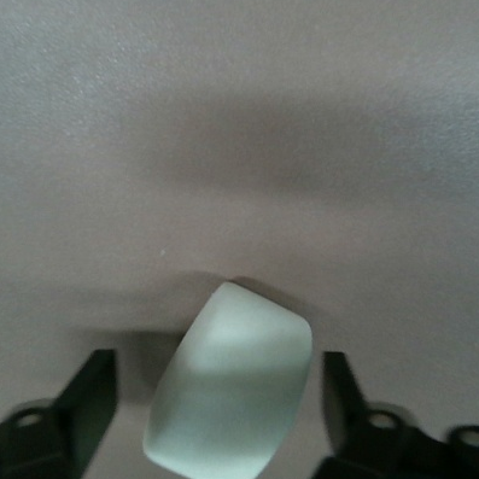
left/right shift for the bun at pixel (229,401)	0.5cm right
